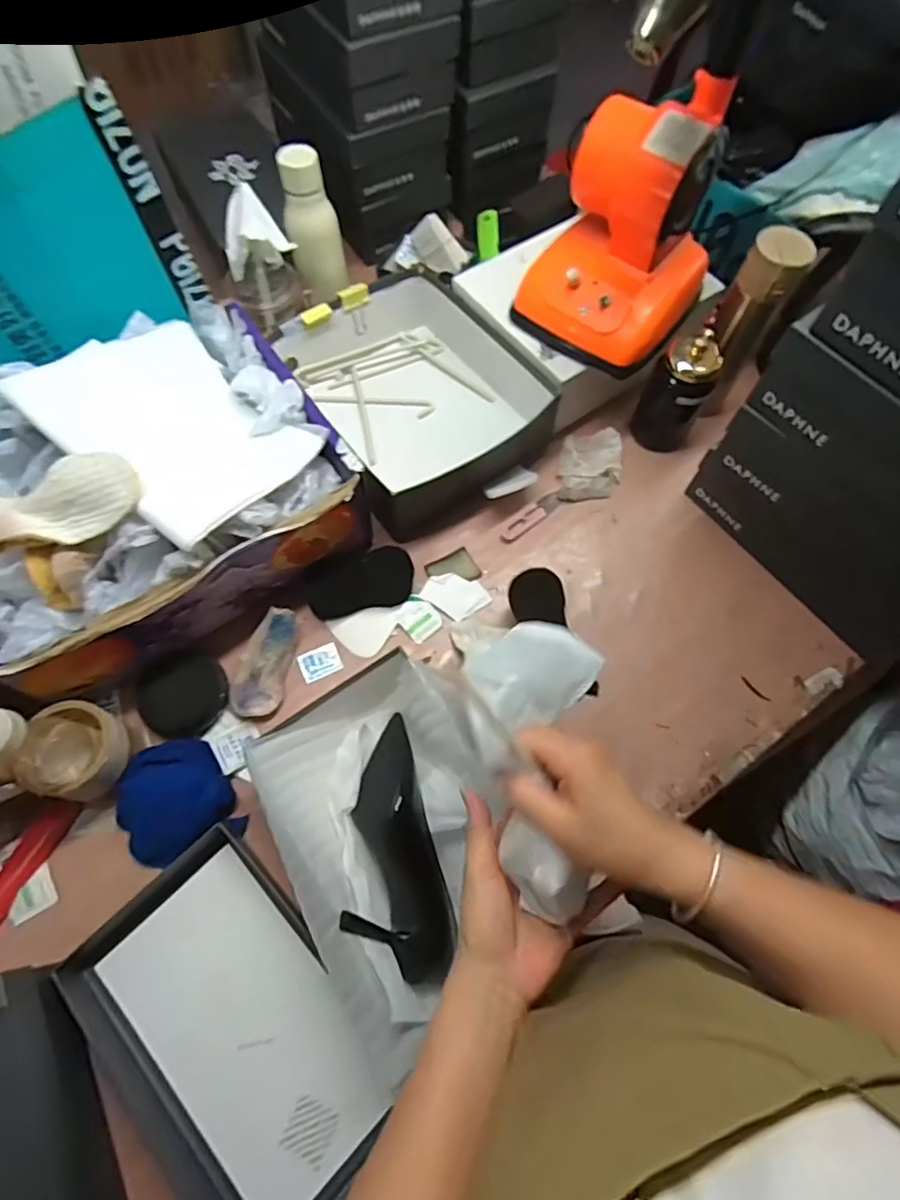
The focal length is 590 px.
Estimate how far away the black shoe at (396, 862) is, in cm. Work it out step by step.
Edges: (378, 739), (441, 984)
Physical size across the line of sight: about 23.6 cm
Apparent size = sqrt((441 - 378)^2 + (984 - 739)^2) = 253 px
Distance = focal length * physical size / apparent size = 590 * 23.6 / 253 = 55.0 cm
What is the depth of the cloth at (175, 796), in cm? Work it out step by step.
Edges: (119, 828), (220, 765)
Physical size across the line of sight: about 11.9 cm
Apparent size = sqrt((220 - 119)^2 + (828 - 765)^2) = 119 px
Distance = focal length * physical size / apparent size = 590 * 11.9 / 119 = 59.0 cm
